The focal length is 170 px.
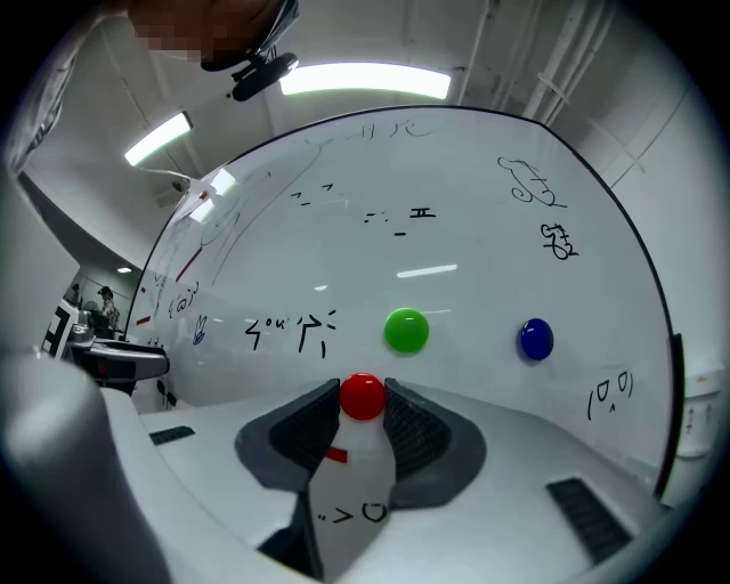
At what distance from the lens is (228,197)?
0.26m

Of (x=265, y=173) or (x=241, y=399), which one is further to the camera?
(x=265, y=173)

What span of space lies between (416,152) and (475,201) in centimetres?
11.7

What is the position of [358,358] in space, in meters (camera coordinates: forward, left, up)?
(0.115, 0.004, -0.046)

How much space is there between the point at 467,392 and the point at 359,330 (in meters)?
0.08

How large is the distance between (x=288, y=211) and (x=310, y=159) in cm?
13.1

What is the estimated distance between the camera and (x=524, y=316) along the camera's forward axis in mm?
99

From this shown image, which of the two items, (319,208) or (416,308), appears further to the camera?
(319,208)

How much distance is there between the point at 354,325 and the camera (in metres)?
0.12

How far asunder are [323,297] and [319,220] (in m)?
0.09

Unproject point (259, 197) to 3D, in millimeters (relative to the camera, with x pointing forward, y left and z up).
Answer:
(226, 165, 149)

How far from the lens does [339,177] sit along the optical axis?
0.20m

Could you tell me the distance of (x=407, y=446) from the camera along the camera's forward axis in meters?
0.07

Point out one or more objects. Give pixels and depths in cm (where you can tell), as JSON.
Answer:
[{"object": "glossy red magnet", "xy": [364, 395], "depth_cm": 10.4}, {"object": "green magnet", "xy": [405, 331], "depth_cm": 10.9}, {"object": "blue magnet", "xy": [535, 338]}]

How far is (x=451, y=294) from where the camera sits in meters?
0.12

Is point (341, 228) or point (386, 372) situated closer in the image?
point (386, 372)

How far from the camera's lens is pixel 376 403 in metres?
0.10

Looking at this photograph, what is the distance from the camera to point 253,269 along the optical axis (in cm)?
16.8
